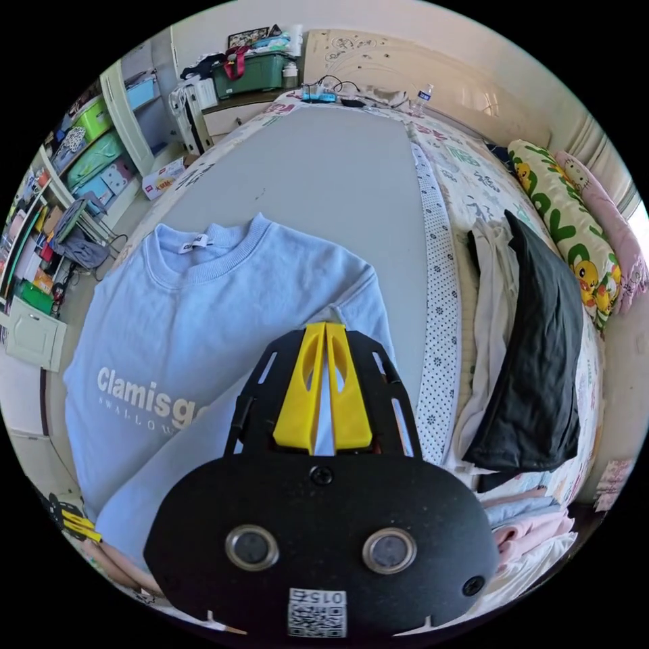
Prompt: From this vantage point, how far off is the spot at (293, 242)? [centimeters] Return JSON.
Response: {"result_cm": 25.2}

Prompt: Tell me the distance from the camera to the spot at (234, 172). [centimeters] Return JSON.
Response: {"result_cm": 33.2}

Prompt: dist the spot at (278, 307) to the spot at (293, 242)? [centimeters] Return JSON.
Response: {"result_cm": 10.2}

